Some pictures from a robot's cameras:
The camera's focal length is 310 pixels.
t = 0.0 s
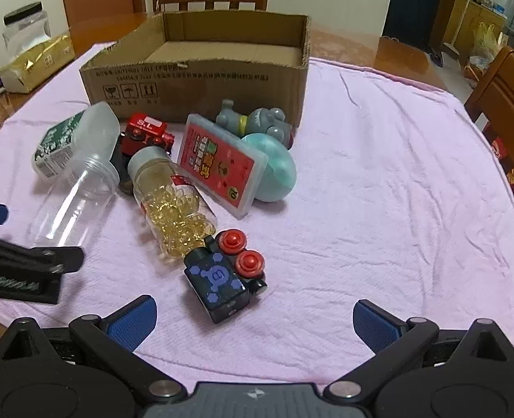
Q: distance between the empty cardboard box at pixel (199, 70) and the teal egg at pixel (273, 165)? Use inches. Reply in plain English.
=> Estimated: 5.1 in.
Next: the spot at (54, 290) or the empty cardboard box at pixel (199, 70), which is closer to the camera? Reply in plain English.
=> The spot at (54, 290) is in front.
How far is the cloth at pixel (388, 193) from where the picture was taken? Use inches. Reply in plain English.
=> 11.0 in from the camera.
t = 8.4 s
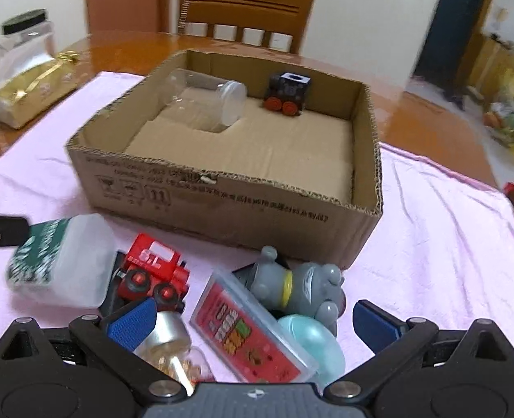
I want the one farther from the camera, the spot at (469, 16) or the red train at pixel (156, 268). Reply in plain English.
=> The farther one is the spot at (469, 16).
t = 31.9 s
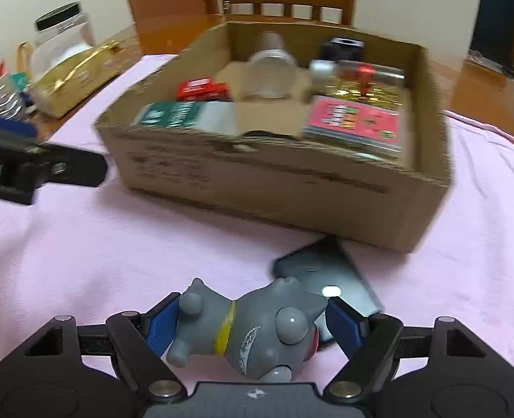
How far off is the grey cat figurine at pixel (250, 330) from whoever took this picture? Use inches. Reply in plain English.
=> Roughly 4.7 in.
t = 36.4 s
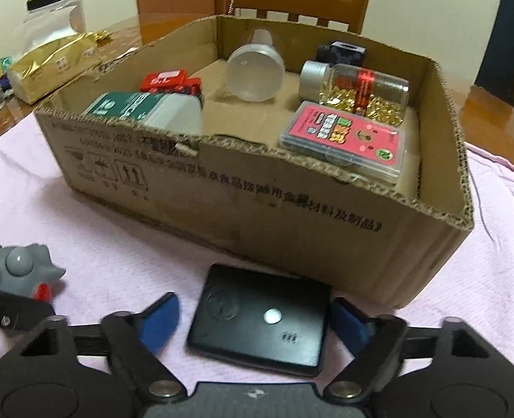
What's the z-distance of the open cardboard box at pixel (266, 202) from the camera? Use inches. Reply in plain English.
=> Roughly 5.1 in from the viewpoint.
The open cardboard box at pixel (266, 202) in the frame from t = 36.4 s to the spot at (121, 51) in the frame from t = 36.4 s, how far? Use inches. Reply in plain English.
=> roughly 18.0 in
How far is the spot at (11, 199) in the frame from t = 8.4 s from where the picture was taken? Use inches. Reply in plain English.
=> The spot at (11, 199) in the frame from t = 8.4 s sits about 10.2 in away.
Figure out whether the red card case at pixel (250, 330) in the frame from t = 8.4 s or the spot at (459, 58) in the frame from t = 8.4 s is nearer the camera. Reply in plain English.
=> It's the red card case at pixel (250, 330) in the frame from t = 8.4 s.
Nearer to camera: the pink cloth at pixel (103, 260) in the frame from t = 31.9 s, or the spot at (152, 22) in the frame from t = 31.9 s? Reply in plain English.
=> the pink cloth at pixel (103, 260) in the frame from t = 31.9 s
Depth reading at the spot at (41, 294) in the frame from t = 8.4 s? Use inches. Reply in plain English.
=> I'd say 6.6 in.
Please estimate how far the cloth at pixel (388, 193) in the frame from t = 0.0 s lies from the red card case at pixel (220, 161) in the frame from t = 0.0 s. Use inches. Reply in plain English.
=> Looks like 6.4 in.
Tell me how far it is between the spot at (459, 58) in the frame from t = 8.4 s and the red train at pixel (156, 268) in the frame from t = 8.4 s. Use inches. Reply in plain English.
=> approx 162.2 in
